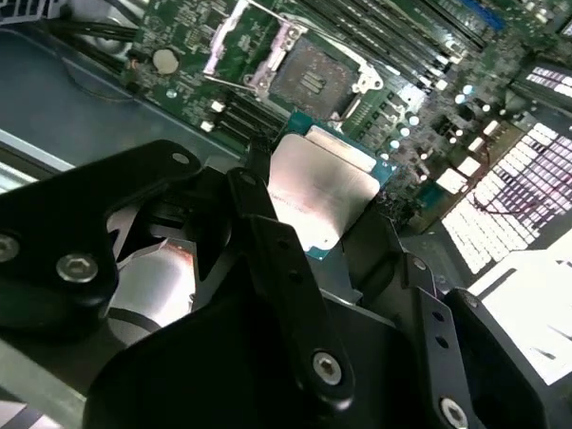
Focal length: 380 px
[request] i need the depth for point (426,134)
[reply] 33.9 centimetres, roughly.
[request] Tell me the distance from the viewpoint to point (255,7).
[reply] Roughly 29.0 centimetres.
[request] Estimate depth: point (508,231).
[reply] Around 26.2 centimetres.
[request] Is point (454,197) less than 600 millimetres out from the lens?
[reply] Yep
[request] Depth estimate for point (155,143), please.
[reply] I'd estimate 10.6 centimetres.
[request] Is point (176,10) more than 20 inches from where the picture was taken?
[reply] Nope
